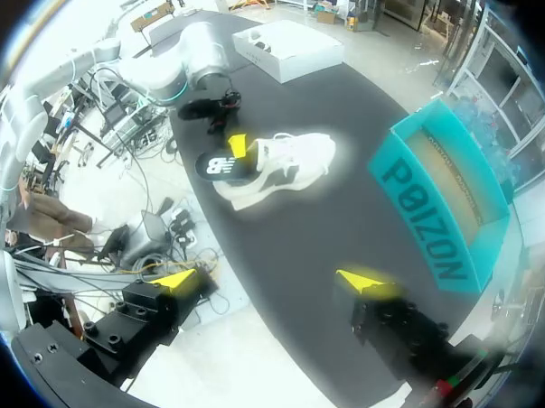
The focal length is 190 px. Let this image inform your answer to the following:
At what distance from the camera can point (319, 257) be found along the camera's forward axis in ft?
1.286

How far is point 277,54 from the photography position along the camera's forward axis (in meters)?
0.533

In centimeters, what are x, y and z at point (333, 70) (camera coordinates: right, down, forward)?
(23.0, -49.3, 55.5)

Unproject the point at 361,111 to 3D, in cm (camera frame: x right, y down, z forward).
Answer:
(27.1, -28.2, 48.9)

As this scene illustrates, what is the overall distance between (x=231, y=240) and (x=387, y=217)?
0.371 metres

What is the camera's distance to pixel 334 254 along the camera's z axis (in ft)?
1.279

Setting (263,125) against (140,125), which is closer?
(263,125)

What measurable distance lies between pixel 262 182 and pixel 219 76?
23.9cm

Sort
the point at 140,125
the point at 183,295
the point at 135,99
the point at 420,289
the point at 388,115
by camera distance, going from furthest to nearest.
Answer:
the point at 135,99 > the point at 140,125 > the point at 388,115 > the point at 420,289 > the point at 183,295

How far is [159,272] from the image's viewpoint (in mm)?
987

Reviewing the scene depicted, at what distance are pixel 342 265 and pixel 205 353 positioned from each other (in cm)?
125.9

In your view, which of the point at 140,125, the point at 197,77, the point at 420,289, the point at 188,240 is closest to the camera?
the point at 197,77

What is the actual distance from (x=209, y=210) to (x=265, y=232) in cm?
15.0

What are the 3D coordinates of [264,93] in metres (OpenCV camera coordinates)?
(-0.025, -0.359, 0.545)

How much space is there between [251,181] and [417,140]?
1.689 feet

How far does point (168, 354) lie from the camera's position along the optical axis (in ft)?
3.232

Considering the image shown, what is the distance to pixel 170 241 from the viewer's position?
3.615 feet

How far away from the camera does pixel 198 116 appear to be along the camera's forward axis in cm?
32.2

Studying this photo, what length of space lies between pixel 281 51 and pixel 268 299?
773 mm

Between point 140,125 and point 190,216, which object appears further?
point 140,125

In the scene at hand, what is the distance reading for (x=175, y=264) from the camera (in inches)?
40.29

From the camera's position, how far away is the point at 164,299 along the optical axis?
6.5 centimetres

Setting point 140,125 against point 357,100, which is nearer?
point 357,100
